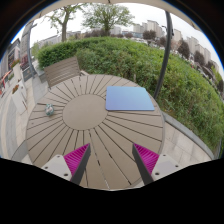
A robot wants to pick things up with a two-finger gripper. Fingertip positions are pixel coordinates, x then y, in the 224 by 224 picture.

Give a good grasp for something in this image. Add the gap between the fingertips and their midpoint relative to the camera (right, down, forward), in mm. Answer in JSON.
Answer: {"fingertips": [[45, 114], [55, 106]], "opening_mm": 80, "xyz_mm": [-352, -5, 406]}

